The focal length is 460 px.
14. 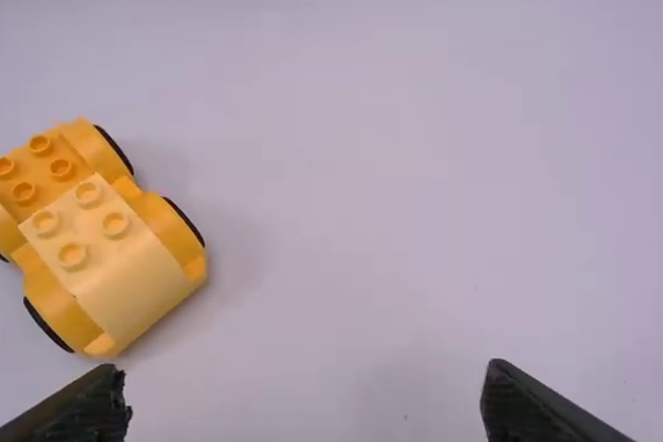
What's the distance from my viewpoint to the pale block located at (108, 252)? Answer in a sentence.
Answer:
The range from the camera to the pale block located at (108, 252) is 5.9 inches.
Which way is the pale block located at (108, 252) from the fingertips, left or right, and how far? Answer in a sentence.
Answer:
The side offset from the fingertips to the pale block located at (108, 252) works out to 2.5 inches to the left.
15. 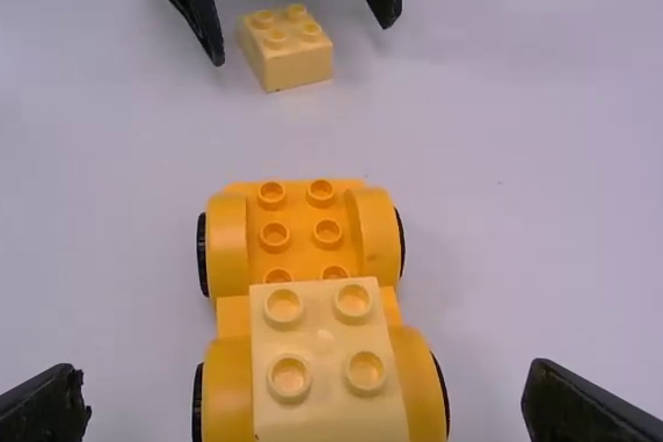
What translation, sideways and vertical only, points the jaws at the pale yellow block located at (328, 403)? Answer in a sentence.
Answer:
To point right at the pale yellow block located at (328, 403), I need to shift 0.2 inches to the right and 0.1 inches down.
